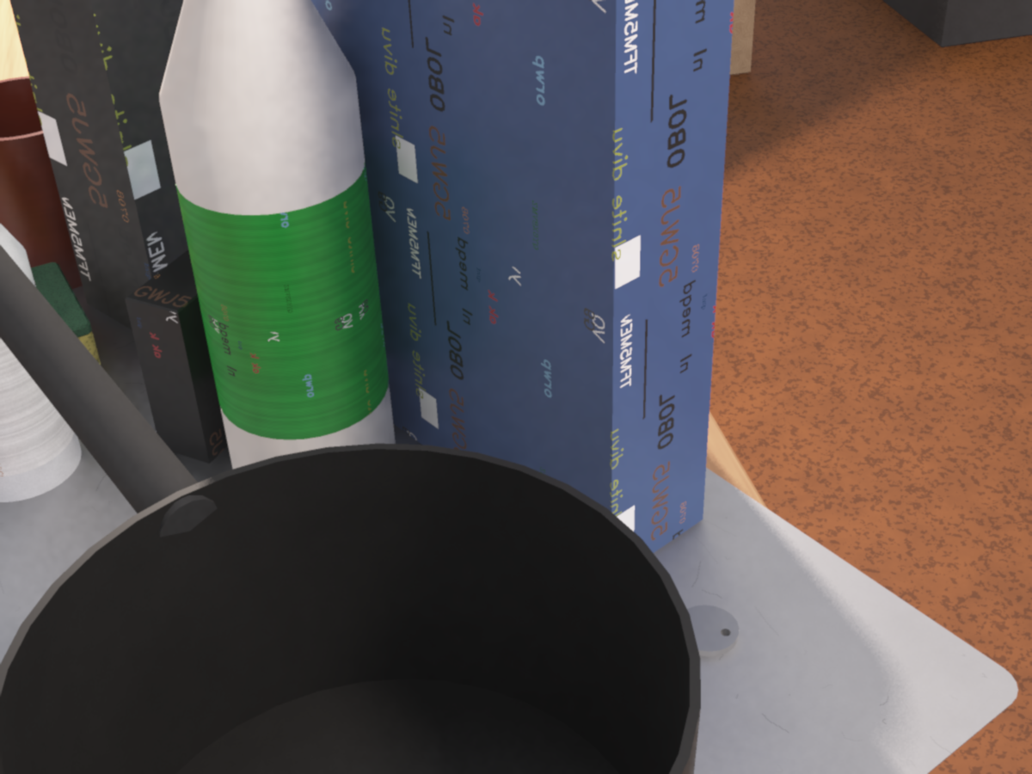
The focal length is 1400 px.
[request] How far into the scene is the spot at pixel (937, 344), counting from the camera in millimeters? Roughly is fine. Leave out the unit.
[reply] 2065
[request] I need the actual distance from the spot at pixel (154, 667) to the spot at pixel (937, 344), not the on-screen one. Answer in millimeters. Roughly is fine. Leave out the unit.
[reply] 1759
[request] Which is farther from the spot the photo was taken from, the spot at pixel (172, 224) or the spot at pixel (154, 667)?
[reply] spot at pixel (172, 224)
